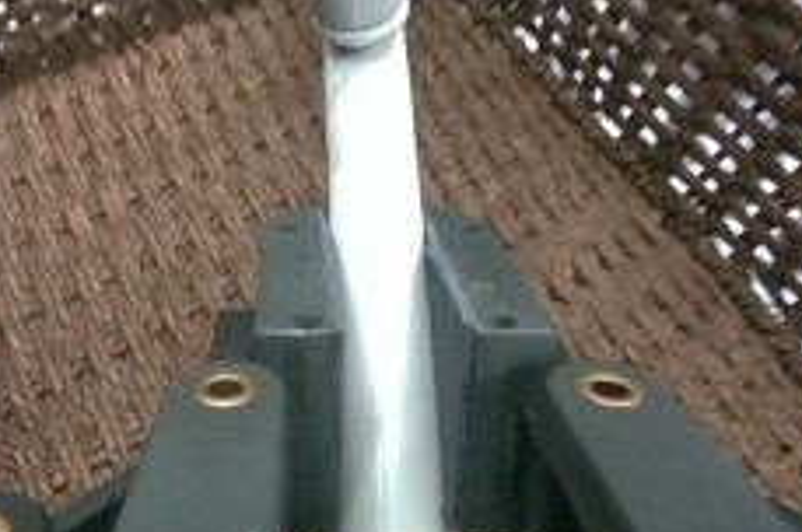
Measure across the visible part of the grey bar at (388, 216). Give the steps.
Actual span ~ 1.3 cm
Edge pixels: (332, 220), (423, 214)
Span in the image = sqrt((423 - 332)**2 + (220 - 214)**2) = 91 px
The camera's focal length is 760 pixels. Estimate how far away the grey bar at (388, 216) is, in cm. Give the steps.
Depth = focal length * actual span / span in the image = 760 * 1.3 / 91 = 10.9 cm
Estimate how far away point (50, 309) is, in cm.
23.2
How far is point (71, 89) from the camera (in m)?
0.280
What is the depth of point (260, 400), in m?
0.070
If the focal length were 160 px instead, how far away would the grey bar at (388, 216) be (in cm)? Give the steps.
Depth = focal length * actual span / span in the image = 160 * 1.3 / 91 = 2.3 cm
